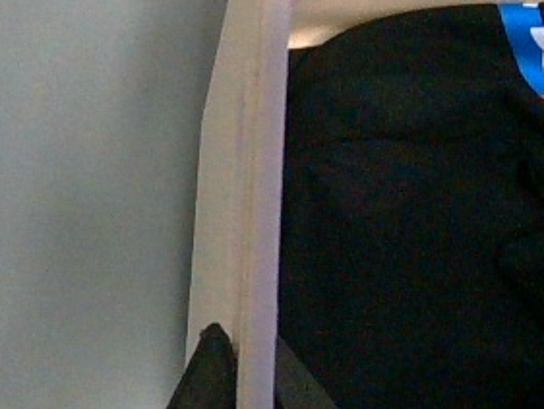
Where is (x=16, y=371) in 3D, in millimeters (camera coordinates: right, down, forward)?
(-114, 75, 333)

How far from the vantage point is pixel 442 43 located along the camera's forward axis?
0.293 metres

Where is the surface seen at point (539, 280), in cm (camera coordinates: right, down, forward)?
(9.0, 2.6, 28.0)

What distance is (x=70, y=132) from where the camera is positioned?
35.4 cm

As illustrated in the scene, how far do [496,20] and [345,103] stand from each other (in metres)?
0.065

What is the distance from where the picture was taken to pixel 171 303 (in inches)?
13.74

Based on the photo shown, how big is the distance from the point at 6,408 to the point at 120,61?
6.64 inches

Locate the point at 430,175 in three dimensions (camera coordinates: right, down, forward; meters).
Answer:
(0.055, -0.010, 0.285)

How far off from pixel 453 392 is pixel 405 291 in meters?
0.037

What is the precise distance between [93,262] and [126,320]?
0.030 metres

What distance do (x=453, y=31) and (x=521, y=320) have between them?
10.6 centimetres

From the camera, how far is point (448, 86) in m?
0.288

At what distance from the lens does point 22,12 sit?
14.13 inches

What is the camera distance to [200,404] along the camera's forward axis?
79 millimetres

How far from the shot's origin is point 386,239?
0.905 ft

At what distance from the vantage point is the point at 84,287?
13.53 inches

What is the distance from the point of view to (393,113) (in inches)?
11.13
